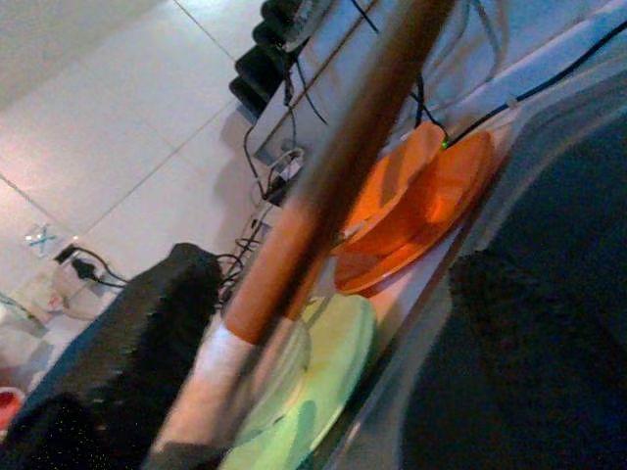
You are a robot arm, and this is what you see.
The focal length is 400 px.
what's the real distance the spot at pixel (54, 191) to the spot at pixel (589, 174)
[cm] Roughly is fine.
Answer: 86 cm
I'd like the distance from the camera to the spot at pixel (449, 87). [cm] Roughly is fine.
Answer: 48 cm
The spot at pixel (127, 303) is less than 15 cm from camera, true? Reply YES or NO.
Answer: YES
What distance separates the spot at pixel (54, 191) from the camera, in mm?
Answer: 765 mm
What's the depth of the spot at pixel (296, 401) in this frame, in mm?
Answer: 316 mm
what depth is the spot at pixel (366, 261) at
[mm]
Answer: 428 mm
